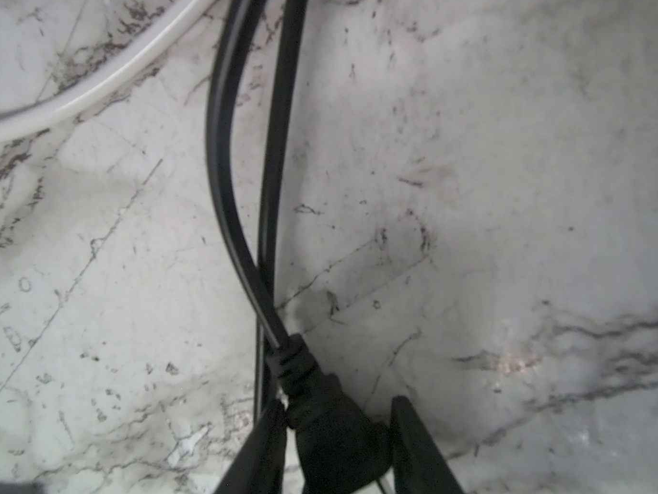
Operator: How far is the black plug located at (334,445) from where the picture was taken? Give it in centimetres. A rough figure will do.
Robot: approximately 9 centimetres
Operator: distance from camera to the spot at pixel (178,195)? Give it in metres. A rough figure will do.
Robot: approximately 0.11 metres
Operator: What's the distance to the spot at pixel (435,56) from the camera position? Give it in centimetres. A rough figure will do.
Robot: approximately 8 centimetres
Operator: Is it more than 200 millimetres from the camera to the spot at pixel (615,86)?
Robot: no
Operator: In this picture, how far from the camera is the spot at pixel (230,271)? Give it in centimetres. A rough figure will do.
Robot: approximately 10 centimetres
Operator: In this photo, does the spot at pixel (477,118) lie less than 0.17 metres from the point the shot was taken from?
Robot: yes
